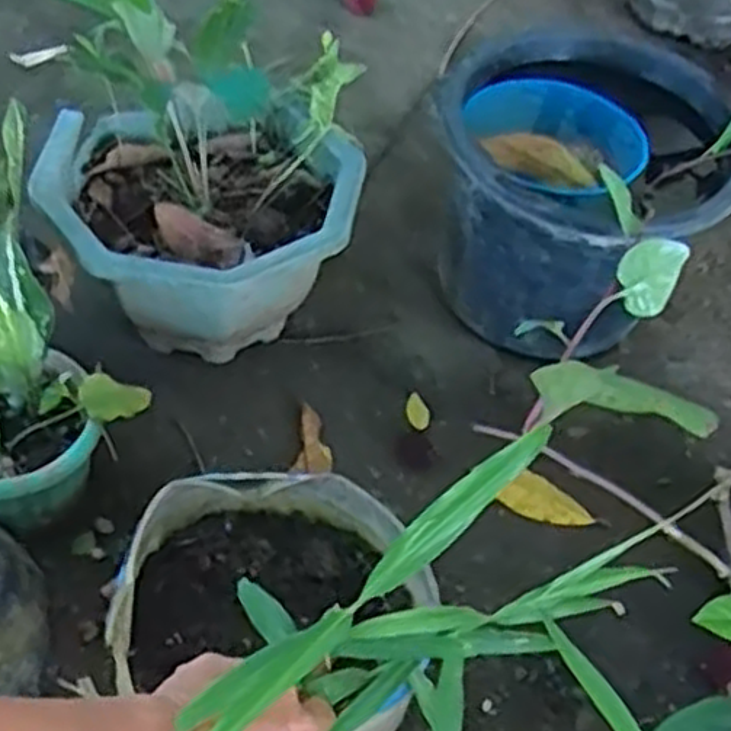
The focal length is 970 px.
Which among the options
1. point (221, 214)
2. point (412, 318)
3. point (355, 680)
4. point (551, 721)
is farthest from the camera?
point (412, 318)

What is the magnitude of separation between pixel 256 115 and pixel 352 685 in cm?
55.2

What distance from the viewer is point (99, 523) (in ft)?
2.50

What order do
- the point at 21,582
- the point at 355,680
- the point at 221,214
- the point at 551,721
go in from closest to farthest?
1. the point at 355,680
2. the point at 21,582
3. the point at 551,721
4. the point at 221,214

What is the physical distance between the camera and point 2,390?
67.9cm

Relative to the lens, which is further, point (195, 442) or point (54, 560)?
point (195, 442)

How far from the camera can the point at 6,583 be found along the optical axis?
609mm

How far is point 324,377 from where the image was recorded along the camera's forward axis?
88.7 cm

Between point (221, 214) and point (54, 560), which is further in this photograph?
point (221, 214)

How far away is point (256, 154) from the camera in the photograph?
90.4 cm

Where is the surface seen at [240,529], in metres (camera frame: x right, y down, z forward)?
(-0.084, 0.111, 0.645)

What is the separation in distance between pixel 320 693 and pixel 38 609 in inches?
9.74

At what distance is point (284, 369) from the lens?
2.906 feet

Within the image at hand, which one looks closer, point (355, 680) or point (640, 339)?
point (355, 680)

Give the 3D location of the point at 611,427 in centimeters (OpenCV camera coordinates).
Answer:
(23.2, 6.0, 92.7)

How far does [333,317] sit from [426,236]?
0.581 feet

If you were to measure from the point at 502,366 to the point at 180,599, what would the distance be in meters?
0.44

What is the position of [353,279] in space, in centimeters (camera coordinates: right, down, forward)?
(-1.2, -8.5, 96.7)

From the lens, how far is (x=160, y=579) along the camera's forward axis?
24.64 inches

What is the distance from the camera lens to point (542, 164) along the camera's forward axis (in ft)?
2.78

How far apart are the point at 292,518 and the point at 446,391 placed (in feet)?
0.95

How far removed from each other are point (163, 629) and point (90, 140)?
1.496ft

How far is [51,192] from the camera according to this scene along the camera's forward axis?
81.0 centimetres
